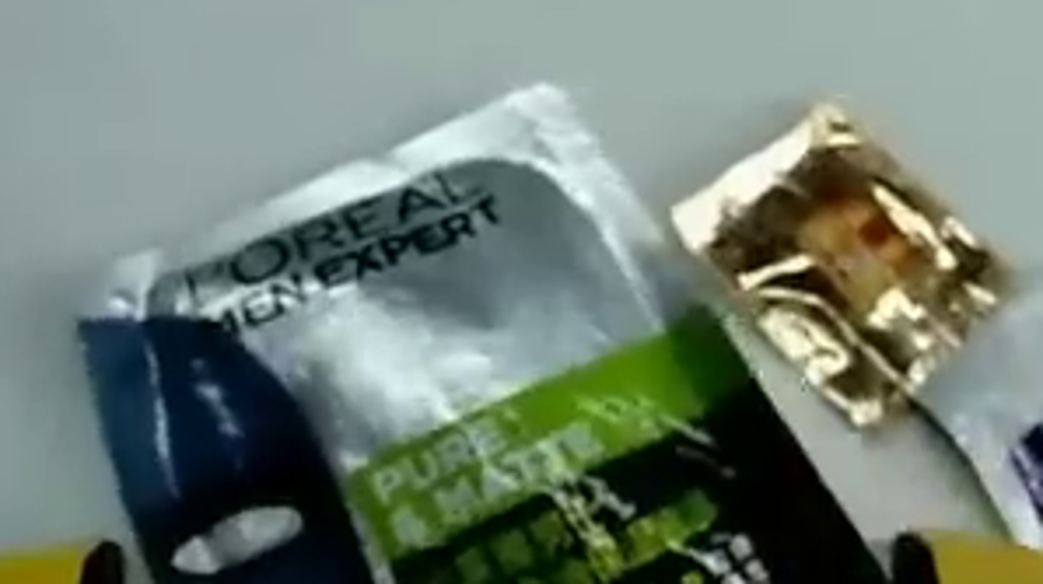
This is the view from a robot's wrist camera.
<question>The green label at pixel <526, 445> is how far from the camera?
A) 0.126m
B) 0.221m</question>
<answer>A</answer>
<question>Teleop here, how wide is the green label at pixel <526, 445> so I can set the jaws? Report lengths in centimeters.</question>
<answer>1.9cm.</answer>
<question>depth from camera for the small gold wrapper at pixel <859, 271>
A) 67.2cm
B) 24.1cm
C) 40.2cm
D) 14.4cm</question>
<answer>D</answer>
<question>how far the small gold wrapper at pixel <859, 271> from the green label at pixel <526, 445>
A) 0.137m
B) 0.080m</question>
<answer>B</answer>
